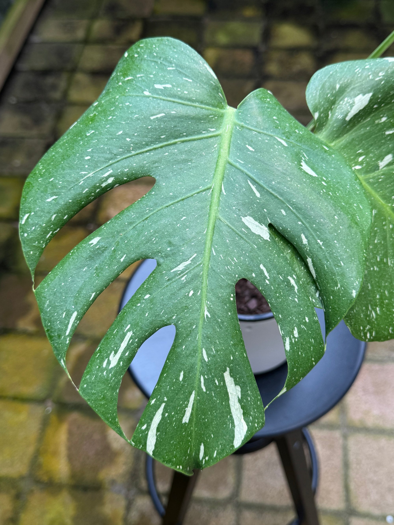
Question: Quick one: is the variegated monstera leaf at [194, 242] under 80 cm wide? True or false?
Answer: True

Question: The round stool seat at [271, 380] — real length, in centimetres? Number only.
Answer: 32.6

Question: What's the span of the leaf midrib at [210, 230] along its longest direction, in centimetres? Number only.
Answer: 36.5

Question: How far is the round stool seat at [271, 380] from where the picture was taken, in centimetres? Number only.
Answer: 97.9

